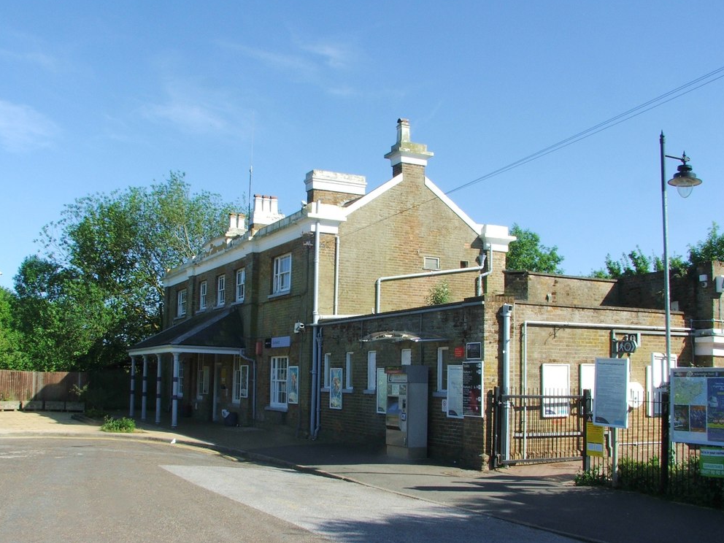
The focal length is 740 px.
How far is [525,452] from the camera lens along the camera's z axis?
15.5 meters

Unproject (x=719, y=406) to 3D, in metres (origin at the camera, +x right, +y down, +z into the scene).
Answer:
(5.31, 2.01, 10.97)

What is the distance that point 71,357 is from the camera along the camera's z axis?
4123cm

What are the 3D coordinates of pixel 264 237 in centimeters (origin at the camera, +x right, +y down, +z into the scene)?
(-344, -120, 2601)

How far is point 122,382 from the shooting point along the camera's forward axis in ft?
128

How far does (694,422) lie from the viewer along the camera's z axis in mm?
11263

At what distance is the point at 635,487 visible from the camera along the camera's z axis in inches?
483

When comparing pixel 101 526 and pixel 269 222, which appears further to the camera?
pixel 269 222

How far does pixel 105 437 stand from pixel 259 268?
7.76m

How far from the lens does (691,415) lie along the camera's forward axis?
37.2 feet

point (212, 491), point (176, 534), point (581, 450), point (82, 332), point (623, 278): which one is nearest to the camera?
point (176, 534)

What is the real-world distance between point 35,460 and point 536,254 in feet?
143

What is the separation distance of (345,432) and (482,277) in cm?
776

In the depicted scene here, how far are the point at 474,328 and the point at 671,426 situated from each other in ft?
16.1

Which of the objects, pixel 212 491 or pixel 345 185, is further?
pixel 345 185

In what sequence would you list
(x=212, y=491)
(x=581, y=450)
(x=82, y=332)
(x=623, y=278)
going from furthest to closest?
(x=82, y=332) → (x=623, y=278) → (x=581, y=450) → (x=212, y=491)

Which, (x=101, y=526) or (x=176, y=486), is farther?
(x=176, y=486)

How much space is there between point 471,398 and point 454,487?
2687 millimetres

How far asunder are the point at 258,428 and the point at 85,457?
861 centimetres

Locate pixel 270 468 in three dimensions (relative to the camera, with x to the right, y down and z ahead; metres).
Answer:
(-2.05, 4.40, 16.49)

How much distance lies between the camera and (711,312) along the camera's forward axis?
18.6m

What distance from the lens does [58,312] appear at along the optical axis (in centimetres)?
4163

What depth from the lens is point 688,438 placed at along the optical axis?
11317mm
